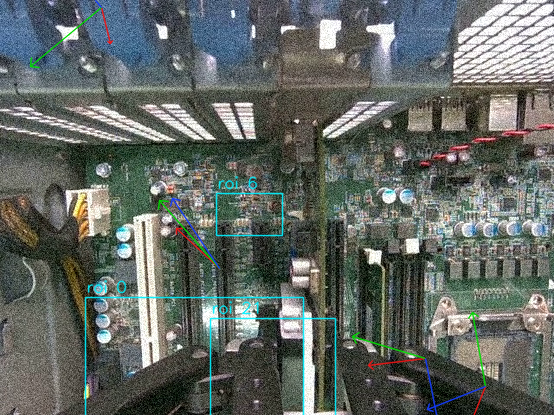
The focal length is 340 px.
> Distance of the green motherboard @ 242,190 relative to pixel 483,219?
~0.142 metres
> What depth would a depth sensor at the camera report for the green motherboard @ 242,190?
~0.190 metres
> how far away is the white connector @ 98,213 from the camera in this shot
~0.170 metres
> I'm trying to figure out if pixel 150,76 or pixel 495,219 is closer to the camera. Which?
pixel 150,76
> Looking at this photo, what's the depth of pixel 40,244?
~0.125 metres
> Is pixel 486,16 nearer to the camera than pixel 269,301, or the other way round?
pixel 486,16
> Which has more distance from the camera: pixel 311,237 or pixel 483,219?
pixel 483,219
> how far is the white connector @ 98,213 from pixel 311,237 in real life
~0.111 metres
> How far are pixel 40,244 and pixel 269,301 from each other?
~0.116 metres
